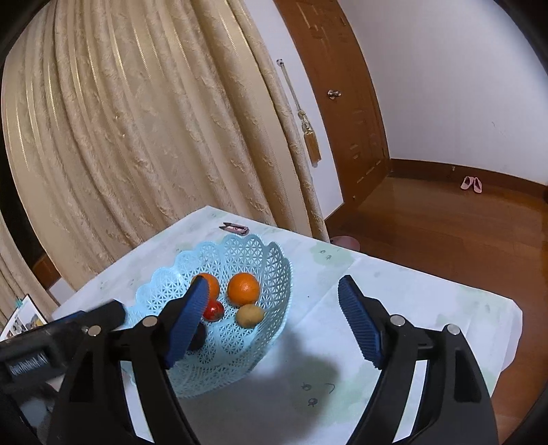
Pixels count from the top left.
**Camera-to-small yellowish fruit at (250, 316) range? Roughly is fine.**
19 centimetres

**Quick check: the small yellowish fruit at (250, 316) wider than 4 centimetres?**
no

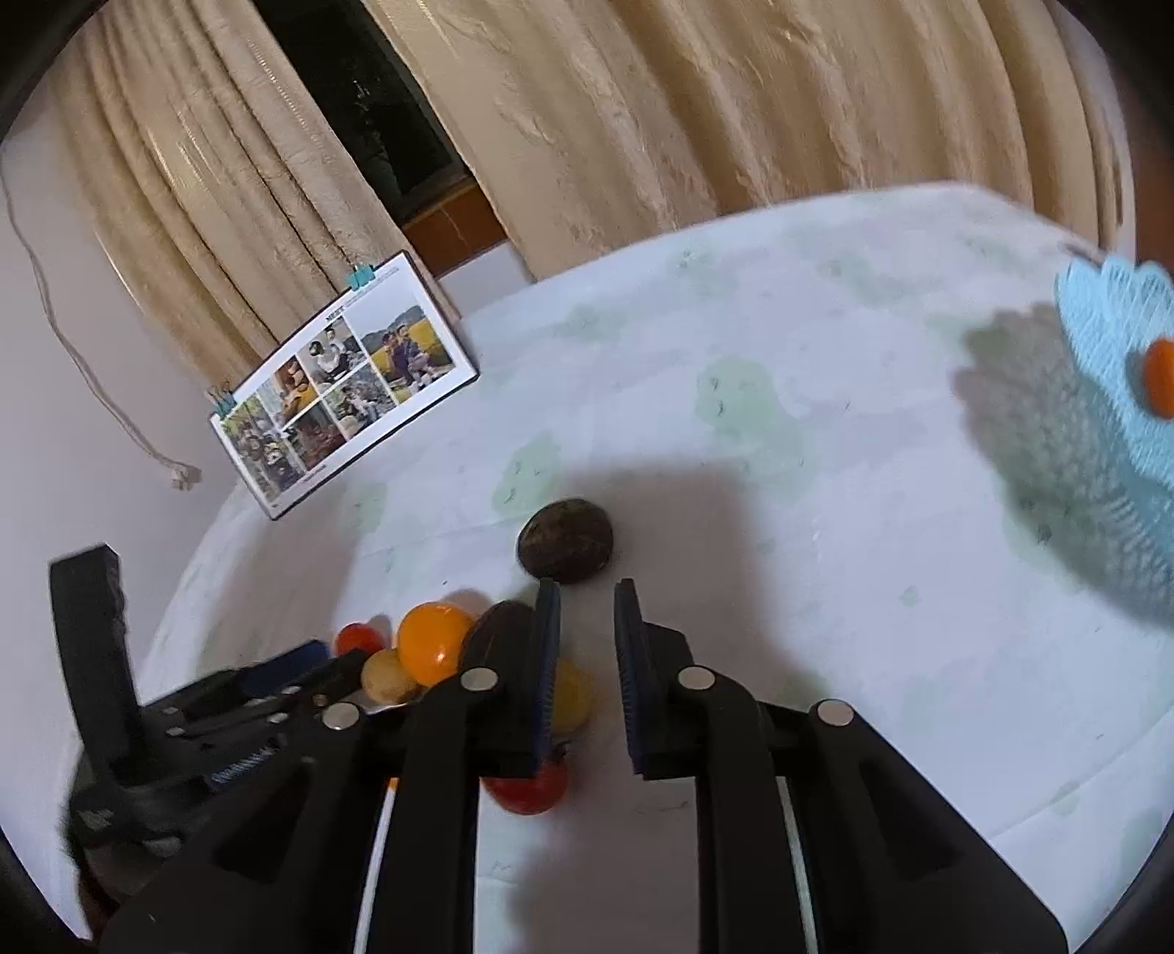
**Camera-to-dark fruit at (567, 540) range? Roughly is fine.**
18 centimetres

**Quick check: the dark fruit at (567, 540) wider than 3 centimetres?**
yes

